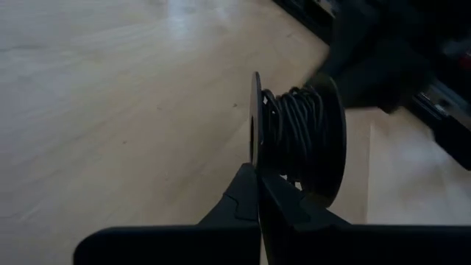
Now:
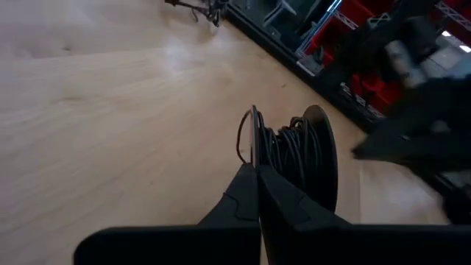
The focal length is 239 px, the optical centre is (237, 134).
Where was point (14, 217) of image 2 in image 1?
out of view
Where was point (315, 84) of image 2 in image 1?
[325, 34]
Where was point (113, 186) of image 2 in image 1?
[75, 149]
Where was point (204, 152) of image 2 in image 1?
[191, 109]
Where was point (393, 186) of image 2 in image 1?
[409, 144]
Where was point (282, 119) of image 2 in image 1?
[285, 72]
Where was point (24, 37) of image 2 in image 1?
out of view
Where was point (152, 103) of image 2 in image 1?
[128, 53]
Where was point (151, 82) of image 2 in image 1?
[128, 29]
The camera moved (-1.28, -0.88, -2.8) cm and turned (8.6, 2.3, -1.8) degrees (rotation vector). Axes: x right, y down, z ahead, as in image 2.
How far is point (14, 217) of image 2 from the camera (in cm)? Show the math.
Same point in image 1: out of view, so can't triangulate
Depth by eye ≈ 10.7 cm
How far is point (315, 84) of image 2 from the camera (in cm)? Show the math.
Same point in image 1: (325, 34)
Lens distortion: small
Corrected for the turn = (325, 34) rotated by (-8.6, -2.3, 1.8) degrees = (313, 77)
Parallax in y = 77 - 84 = -7 px, too small to triangulate
Depth by eye ≈ 51.5 cm
